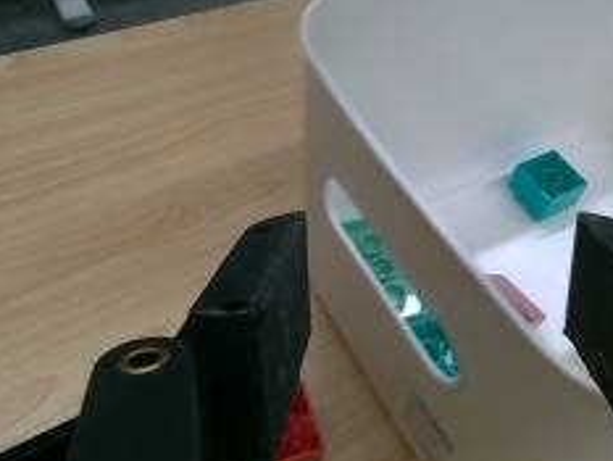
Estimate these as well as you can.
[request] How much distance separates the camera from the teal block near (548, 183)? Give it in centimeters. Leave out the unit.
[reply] 33.1
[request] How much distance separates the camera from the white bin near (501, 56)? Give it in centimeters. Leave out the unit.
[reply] 28.7
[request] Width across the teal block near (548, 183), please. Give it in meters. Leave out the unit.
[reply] 0.037
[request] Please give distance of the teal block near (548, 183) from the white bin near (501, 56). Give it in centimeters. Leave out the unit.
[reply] 8.3
